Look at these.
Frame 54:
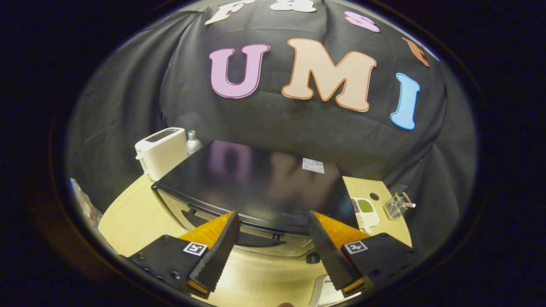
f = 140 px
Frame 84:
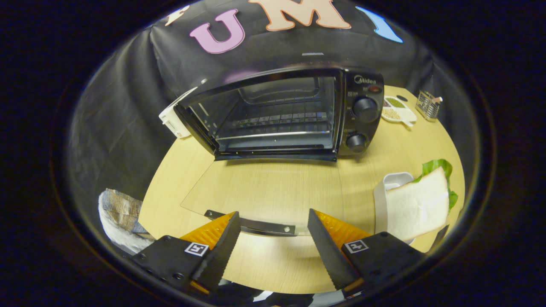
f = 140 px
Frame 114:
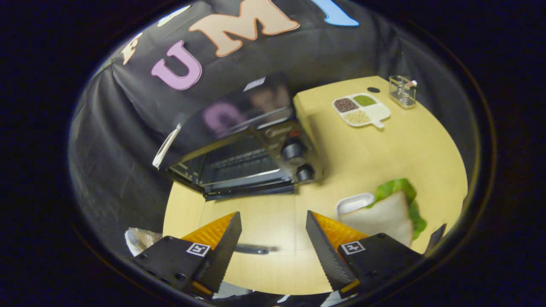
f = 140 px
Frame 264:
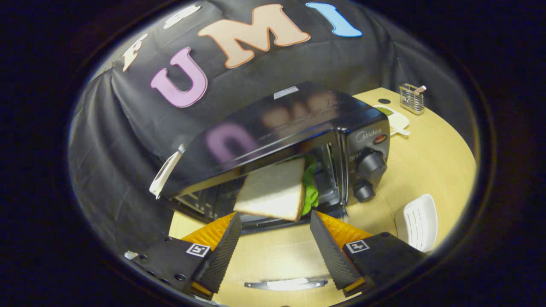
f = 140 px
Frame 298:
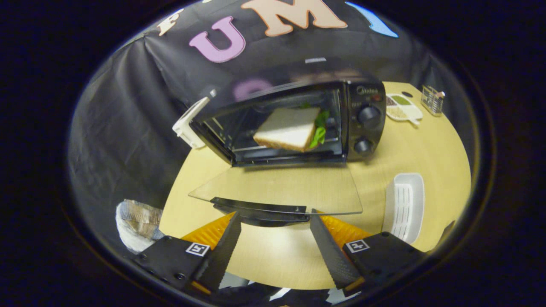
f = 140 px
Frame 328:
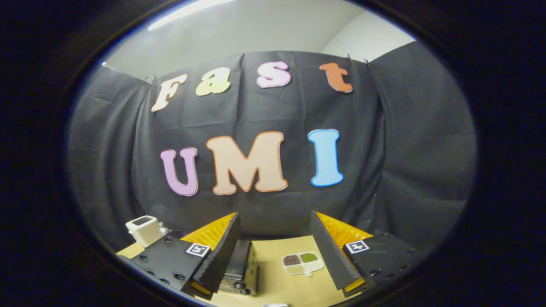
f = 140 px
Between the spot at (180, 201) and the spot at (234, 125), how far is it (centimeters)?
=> 58.0 cm.
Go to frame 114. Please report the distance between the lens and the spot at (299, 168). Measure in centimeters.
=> 22.0 cm.
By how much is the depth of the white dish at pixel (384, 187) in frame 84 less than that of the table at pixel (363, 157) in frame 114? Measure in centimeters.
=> 10.6 cm.
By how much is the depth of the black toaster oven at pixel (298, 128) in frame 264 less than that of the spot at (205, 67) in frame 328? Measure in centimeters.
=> 53.2 cm.
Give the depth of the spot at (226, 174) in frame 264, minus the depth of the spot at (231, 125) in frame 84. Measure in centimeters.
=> -22.5 cm.
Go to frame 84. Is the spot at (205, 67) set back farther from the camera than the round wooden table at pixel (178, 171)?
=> Yes.
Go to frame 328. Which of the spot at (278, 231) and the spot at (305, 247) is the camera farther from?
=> The spot at (278, 231).
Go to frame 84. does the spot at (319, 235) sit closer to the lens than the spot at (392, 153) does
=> Yes.
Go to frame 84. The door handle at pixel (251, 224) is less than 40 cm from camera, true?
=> Yes.
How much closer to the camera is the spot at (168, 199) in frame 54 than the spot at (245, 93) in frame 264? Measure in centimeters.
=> 34.2 cm.
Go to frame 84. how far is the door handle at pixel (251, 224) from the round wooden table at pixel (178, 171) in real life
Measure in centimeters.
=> 33.6 cm.
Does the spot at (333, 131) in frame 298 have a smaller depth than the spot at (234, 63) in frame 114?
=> Yes.
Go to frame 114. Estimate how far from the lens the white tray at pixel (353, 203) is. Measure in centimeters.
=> 22.4 cm.
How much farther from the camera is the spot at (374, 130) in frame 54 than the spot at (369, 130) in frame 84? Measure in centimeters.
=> 30.9 cm.
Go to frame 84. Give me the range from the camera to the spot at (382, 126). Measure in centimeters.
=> 28.1 cm.
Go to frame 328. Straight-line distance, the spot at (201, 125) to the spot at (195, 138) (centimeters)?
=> 8.8 cm.
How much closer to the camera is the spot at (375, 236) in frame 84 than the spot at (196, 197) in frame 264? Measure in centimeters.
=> 15.5 cm.
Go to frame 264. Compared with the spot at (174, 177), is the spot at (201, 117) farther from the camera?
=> Yes.
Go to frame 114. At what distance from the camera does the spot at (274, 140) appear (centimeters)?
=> 16.4 cm.
